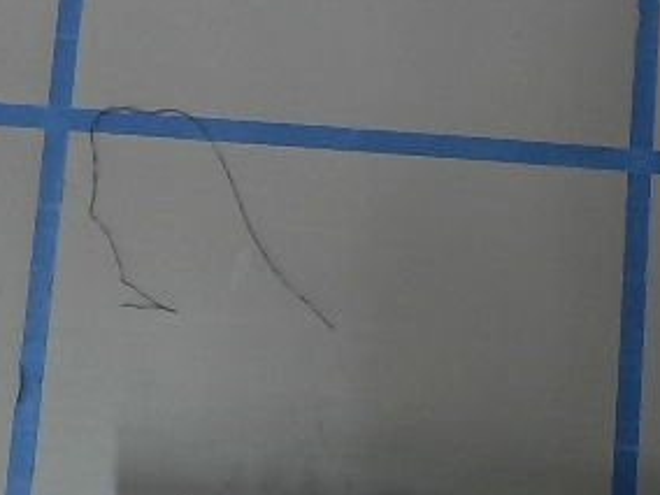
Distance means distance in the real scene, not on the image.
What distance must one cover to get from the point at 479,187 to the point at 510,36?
65mm

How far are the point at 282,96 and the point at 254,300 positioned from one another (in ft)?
0.28

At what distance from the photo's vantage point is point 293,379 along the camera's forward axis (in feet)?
1.42

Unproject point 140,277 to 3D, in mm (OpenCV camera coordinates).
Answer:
(-78, 12, 440)

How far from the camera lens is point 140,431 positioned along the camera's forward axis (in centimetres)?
42.8

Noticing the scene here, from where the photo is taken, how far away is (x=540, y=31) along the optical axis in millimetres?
461

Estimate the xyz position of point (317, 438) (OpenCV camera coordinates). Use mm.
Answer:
(-5, 77, 429)

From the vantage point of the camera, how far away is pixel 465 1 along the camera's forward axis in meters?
0.46

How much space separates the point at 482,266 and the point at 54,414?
0.18 m

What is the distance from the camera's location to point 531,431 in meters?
0.43

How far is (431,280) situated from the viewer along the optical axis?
0.44 m

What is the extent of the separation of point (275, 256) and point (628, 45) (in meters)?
0.17

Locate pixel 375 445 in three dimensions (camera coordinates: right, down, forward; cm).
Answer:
(1.8, 8.0, 42.9)

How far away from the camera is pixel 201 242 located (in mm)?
443

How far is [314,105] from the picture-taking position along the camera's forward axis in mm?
454

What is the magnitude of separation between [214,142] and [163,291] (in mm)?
65

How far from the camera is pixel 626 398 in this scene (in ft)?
1.43

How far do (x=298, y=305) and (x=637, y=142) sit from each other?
15.5cm
